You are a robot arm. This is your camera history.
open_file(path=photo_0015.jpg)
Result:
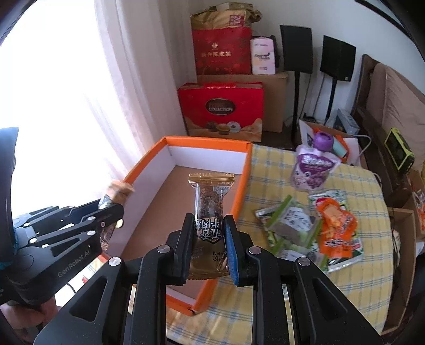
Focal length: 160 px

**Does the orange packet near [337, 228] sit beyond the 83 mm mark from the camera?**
yes

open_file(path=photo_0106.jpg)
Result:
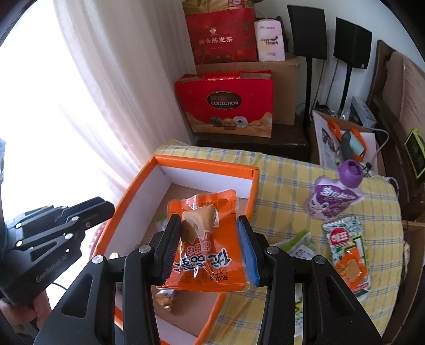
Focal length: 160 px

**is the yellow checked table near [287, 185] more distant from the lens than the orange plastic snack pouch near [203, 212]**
yes

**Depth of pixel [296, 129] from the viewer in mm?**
566 mm

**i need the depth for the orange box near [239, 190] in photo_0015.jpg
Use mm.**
192 mm

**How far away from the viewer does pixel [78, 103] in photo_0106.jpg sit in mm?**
215 mm

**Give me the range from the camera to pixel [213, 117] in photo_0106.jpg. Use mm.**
566 mm

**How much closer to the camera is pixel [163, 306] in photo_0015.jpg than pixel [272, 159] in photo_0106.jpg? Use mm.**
240 mm

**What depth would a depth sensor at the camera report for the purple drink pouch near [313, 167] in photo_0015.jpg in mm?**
224 mm

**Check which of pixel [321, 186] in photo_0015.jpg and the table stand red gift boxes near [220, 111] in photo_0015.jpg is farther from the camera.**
the table stand red gift boxes near [220, 111] in photo_0015.jpg

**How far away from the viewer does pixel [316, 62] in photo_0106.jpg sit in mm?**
545 mm

